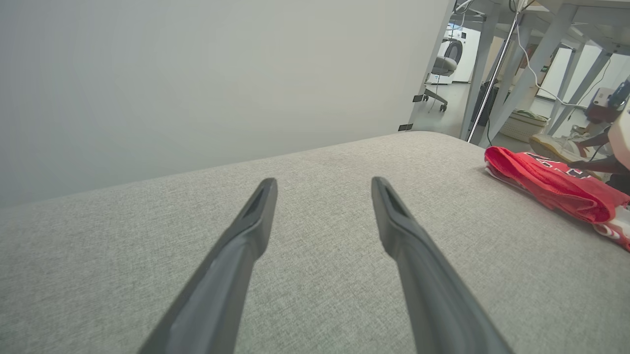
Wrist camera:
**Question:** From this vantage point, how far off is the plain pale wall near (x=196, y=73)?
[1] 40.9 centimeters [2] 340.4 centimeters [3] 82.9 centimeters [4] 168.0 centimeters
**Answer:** [1]

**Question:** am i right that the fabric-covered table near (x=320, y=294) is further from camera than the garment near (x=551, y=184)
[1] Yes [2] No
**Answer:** [2]

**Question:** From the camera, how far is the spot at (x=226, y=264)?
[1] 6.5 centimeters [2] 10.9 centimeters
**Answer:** [1]

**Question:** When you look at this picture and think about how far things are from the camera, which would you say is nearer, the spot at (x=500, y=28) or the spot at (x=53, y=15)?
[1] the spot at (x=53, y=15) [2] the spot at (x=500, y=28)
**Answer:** [1]

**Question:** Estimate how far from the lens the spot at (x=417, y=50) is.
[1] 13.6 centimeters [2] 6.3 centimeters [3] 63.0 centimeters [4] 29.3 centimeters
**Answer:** [3]

